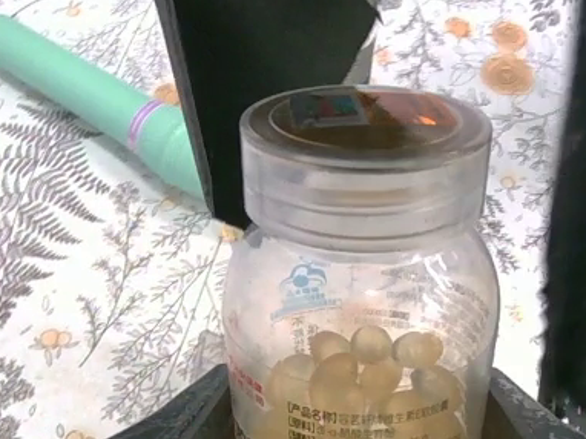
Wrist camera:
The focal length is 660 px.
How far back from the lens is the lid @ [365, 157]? Close to 0.090 metres.
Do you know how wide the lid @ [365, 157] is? I'd put it at 0.036 metres.
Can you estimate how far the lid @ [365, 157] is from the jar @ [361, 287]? Approximately 0.019 metres.
